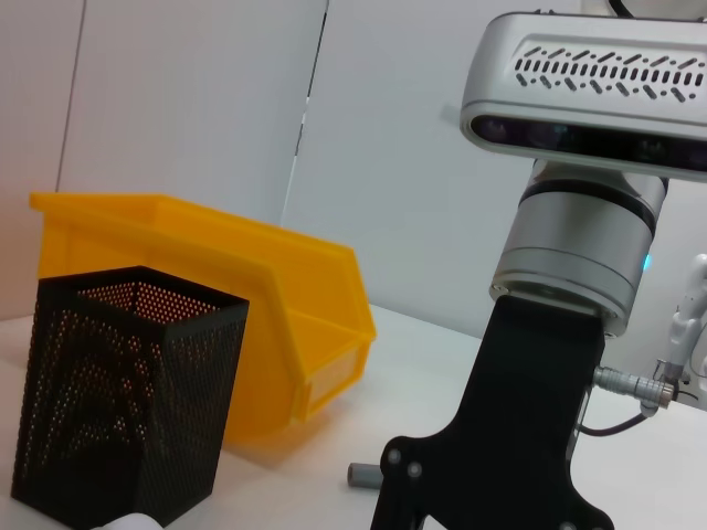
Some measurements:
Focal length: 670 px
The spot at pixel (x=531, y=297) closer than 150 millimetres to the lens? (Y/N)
N
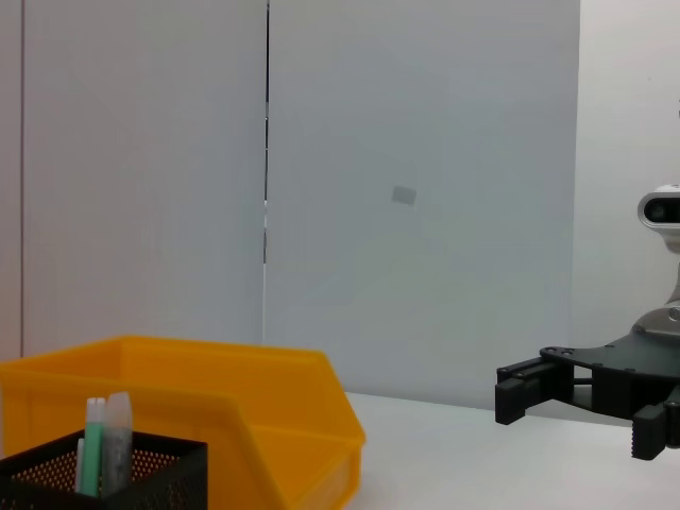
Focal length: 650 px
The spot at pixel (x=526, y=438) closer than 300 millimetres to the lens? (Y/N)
N
